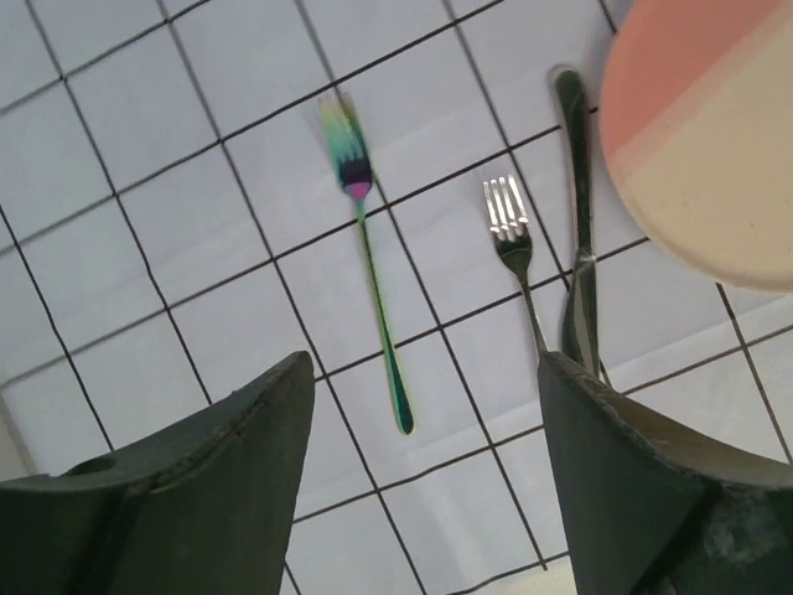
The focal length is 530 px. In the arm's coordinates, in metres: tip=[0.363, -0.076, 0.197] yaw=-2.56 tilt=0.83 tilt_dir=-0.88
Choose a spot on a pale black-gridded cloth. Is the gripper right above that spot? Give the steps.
Pale black-gridded cloth: pixel (102, 186)
Going straight down, the gripper lands at: (465, 310)
Offset right in the picture ≈ -0.240 m
Offset up in the picture ≈ 0.083 m
Picture right, in the arm's axes = (cos(yaw), sin(yaw)) = (cos(-2.56), sin(-2.56)) = (-0.836, -0.549)
Picture up, in the arm's axes = (-sin(yaw), cos(yaw)) = (0.549, -0.836)
Move = offset right × picture right + offset up × picture up = -0.240 × (-0.836, -0.549) + 0.083 × (0.549, -0.836) = (0.246, 0.062) m
Target = tip + move = (0.363, -0.076) + (0.246, 0.062) = (0.609, -0.014) m
Distance to move = √(0.246² + 0.062²) = 0.254 m
Lined up (within 0.02 m)? 0.254 ≥ 0.02, so no
